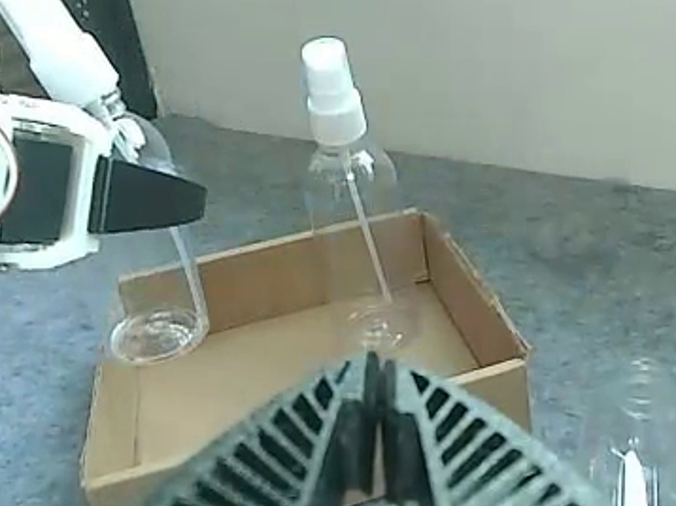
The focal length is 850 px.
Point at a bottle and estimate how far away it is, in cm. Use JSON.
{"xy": [352, 191], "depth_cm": 36.0}
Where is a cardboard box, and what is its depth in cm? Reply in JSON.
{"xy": [159, 412], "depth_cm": 36.9}
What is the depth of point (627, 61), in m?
0.473
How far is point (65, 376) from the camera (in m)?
0.405
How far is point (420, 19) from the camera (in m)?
0.542
